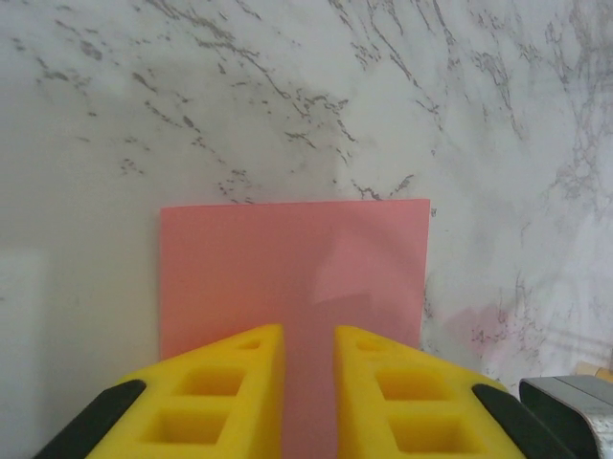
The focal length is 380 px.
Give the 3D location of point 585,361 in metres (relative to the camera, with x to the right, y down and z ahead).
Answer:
(0.287, 0.138, 0.380)

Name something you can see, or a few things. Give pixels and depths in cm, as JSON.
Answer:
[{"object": "paper", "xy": [287, 258], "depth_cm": 9.5}]

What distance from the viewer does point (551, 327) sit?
0.273 m

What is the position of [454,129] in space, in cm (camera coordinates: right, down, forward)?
(5.7, -3.8, 14.3)

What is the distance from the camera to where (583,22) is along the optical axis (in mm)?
235

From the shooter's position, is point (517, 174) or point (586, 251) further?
point (586, 251)

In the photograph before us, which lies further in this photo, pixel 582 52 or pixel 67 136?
pixel 582 52

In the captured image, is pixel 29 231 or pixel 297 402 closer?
pixel 29 231

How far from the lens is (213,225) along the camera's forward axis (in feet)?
0.263

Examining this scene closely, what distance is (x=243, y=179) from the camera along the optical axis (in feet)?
0.276

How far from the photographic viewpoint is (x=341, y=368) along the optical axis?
0.079 m

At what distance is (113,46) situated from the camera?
0.209 ft

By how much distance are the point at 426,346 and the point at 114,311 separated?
121 mm

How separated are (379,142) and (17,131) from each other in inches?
3.51

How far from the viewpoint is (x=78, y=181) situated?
0.063 metres

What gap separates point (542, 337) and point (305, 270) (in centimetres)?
24.1

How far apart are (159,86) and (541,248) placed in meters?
0.244

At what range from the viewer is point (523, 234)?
0.209m
